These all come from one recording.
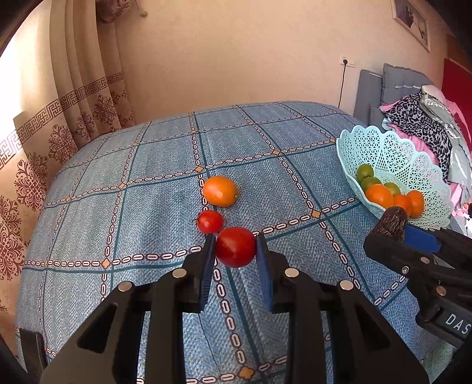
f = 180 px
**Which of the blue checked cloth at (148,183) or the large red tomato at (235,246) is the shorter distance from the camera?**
the large red tomato

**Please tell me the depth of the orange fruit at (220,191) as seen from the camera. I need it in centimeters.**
20.2 centimetres

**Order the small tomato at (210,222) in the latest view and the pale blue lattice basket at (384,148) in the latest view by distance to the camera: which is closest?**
the small tomato

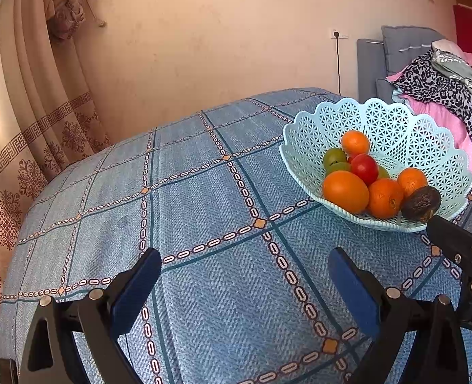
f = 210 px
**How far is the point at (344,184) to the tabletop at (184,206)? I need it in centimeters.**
17.5 centimetres

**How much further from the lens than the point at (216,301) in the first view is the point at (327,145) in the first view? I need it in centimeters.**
15.8 centimetres

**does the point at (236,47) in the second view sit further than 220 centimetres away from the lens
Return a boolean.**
false

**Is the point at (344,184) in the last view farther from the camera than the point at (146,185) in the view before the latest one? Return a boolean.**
false

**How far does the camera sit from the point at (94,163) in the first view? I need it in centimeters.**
29.9 centimetres

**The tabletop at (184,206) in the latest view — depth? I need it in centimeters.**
24.2 centimetres

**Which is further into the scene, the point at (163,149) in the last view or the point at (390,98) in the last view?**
the point at (390,98) in the last view

